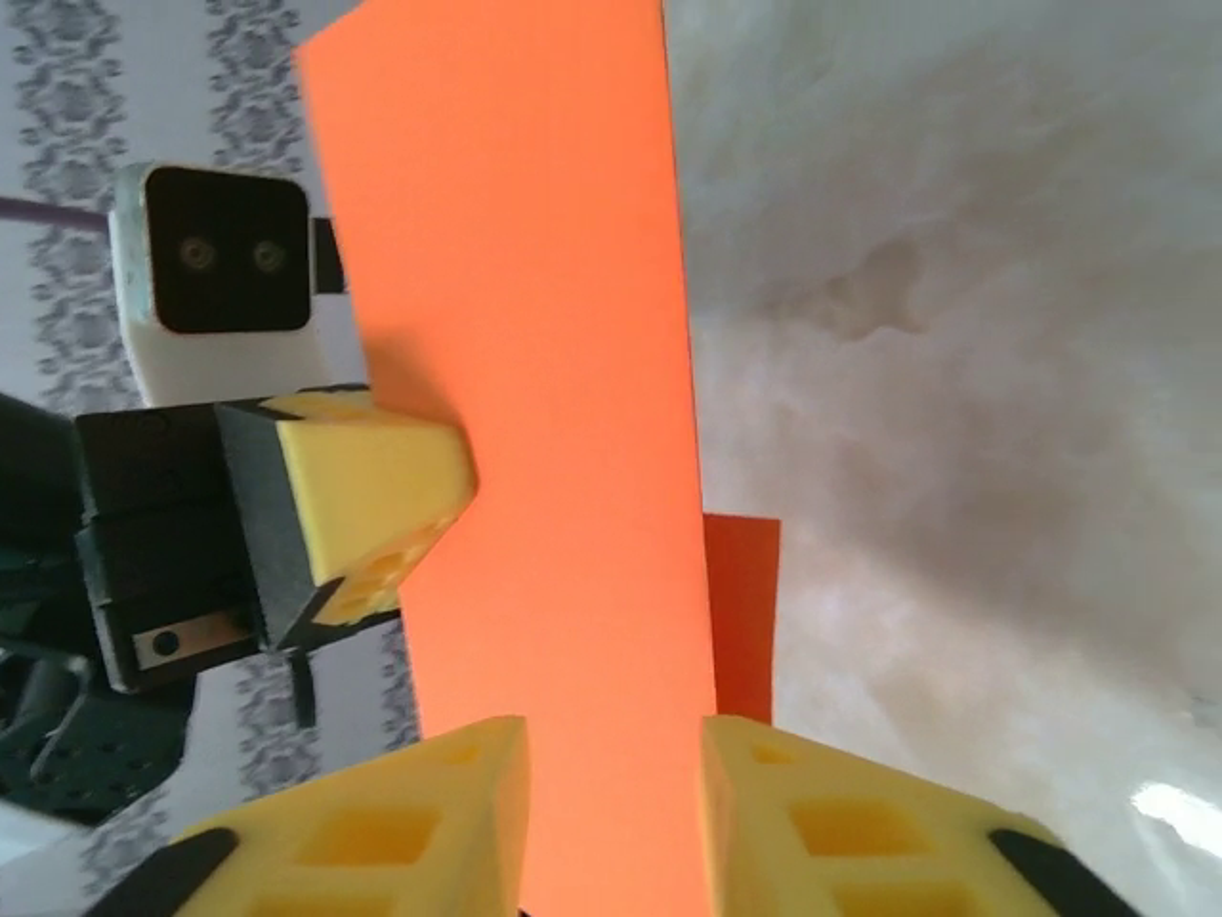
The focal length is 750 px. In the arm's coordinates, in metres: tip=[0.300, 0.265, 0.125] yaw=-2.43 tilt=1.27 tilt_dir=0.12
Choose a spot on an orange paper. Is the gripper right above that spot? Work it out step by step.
Orange paper: at (493, 132)
Where the gripper would land: (1214, 685)
Error right in the image ≈ -0.021 m
Error up in the image ≈ 0.089 m
Image right, in the arm's axes = (cos(yaw), sin(yaw)) = (cos(-2.43), sin(-2.43)) = (-0.757, -0.653)
Image up, in the arm's axes = (-sin(yaw), cos(yaw)) = (0.653, -0.757)
Move = error right × image right + error up × image up = -0.021 × (-0.757, -0.653) + 0.089 × (0.653, -0.757) = (0.074, -0.054) m
New position = tip + move = (0.300, 0.265) + (0.074, -0.054) = (0.374, 0.211) m
Length of the move = √(0.074² + (-0.054)²) = 0.092 m
Lined up (within 0.02 m)? 0.092 ≥ 0.02, so no
